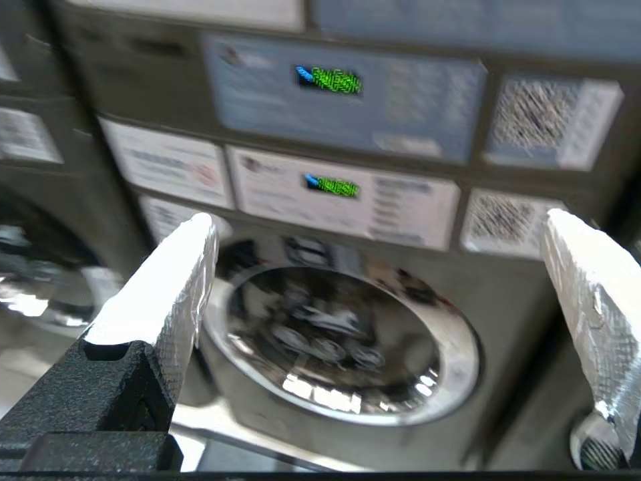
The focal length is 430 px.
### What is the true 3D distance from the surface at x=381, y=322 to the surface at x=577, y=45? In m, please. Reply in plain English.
Somewhere around 0.491 meters.

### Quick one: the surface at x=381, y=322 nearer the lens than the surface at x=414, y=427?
yes

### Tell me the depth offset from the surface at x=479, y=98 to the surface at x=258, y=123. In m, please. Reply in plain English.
The surface at x=258, y=123 sits 0.100 meters further back.

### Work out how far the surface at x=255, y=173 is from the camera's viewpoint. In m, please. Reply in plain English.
That's 0.559 meters.

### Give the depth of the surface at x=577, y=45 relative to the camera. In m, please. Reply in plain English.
Roughly 0.347 meters from the viewpoint.

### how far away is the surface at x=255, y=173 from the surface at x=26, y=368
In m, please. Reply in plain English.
~1.378 meters

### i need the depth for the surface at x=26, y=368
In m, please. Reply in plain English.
Approximately 1.487 meters.

